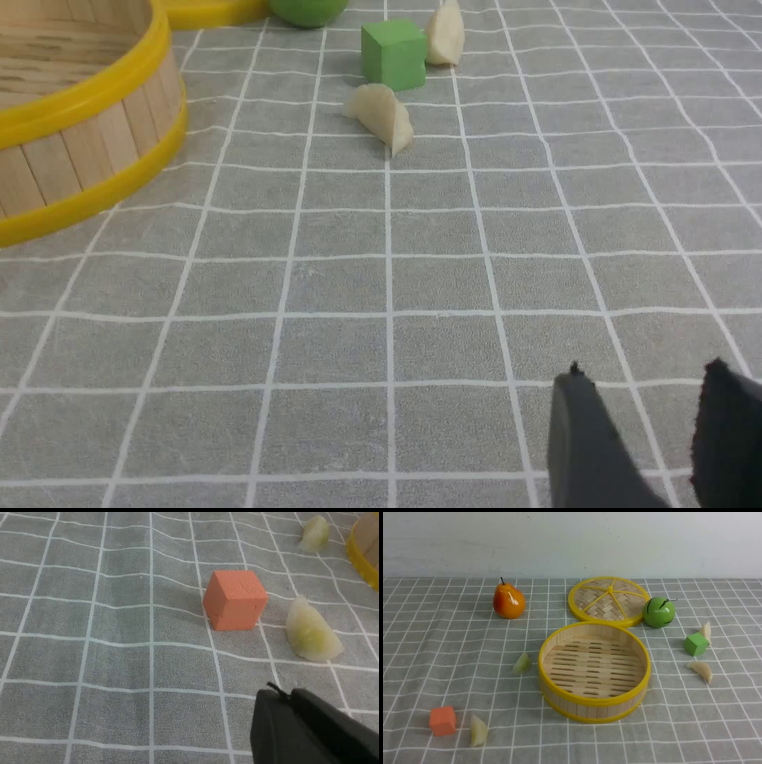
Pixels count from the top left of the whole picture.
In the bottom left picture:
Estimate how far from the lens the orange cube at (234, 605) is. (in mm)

268

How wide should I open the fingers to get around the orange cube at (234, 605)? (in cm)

5.2

